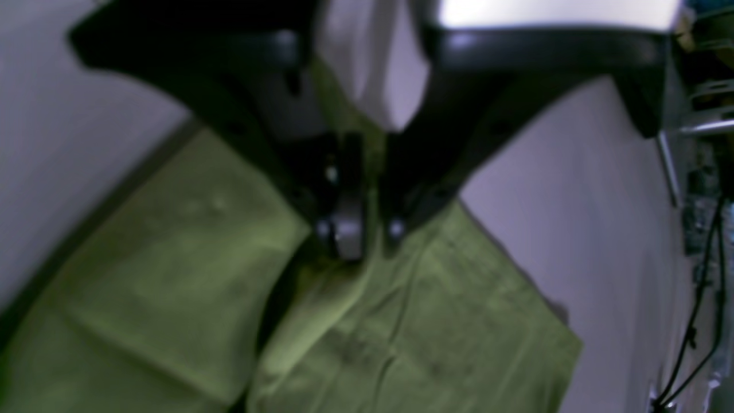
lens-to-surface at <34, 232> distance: 8.2 centimeters.
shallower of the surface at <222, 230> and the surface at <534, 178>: The surface at <222, 230>.
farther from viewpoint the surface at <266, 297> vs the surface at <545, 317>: The surface at <545, 317>.
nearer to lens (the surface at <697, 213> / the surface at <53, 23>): The surface at <53, 23>.
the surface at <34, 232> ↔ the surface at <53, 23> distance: 6.2 centimeters.
